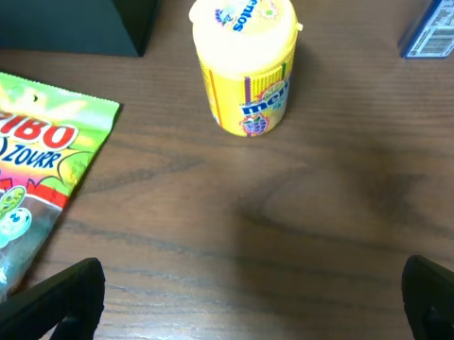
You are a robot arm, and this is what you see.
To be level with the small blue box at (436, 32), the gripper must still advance 17.7cm.
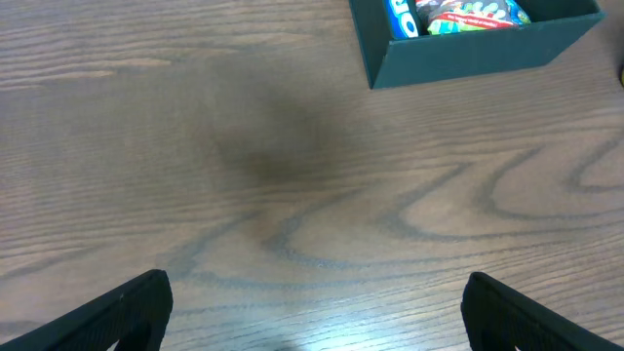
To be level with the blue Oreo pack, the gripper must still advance 27.2cm.
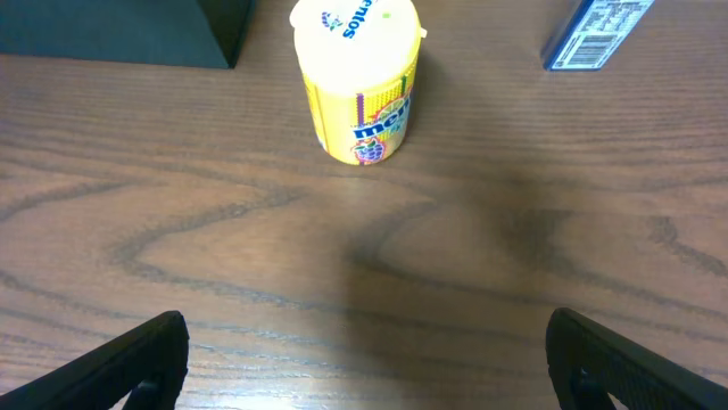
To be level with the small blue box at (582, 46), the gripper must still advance 18.0cm.
